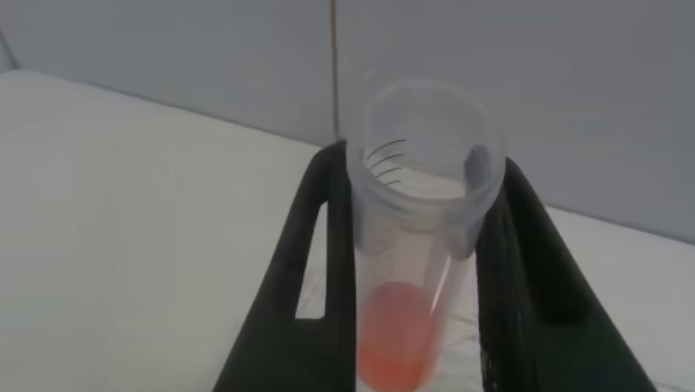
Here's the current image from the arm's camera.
Compare the surface at (x=579, y=203) with the surface at (x=34, y=24): which one is closer to the camera? Answer: the surface at (x=579, y=203)
Compare the surface at (x=429, y=296) with the surface at (x=100, y=232): which one is closer to the camera? Answer: the surface at (x=429, y=296)
Compare the surface at (x=400, y=10) with the surface at (x=221, y=36): which one is closer to the camera? Answer: the surface at (x=400, y=10)
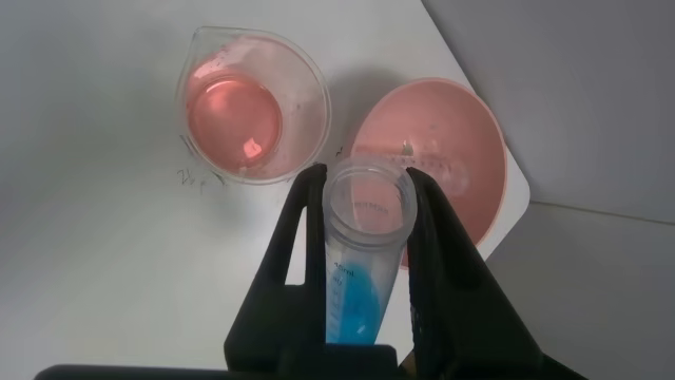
Compare the surface at (x=449, y=63) with the surface at (x=259, y=212): which one is closer to the camera? Answer: the surface at (x=259, y=212)
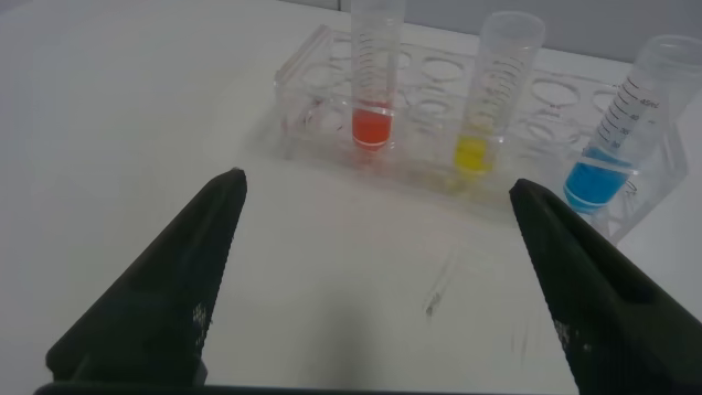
Compare the surface at (x=328, y=301) with the surface at (x=671, y=189): which one is closer to the camera? Answer: the surface at (x=328, y=301)
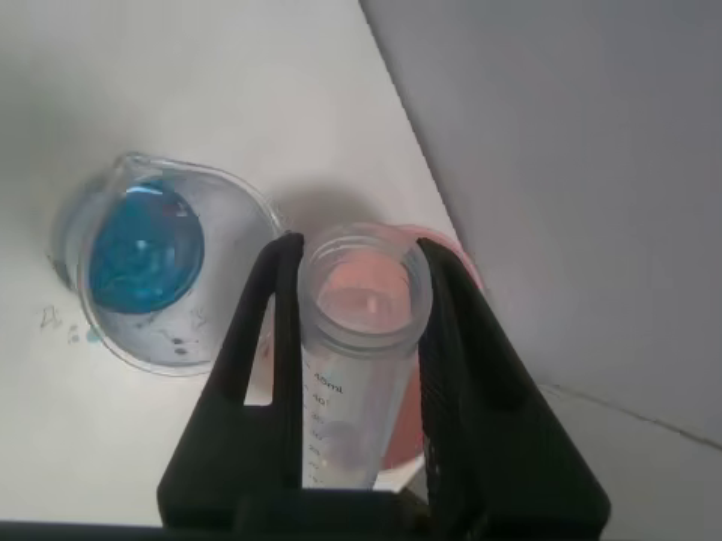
Compare the surface at (x=45, y=227) with the surface at (x=467, y=44): which one is closer to the camera? Answer: the surface at (x=45, y=227)
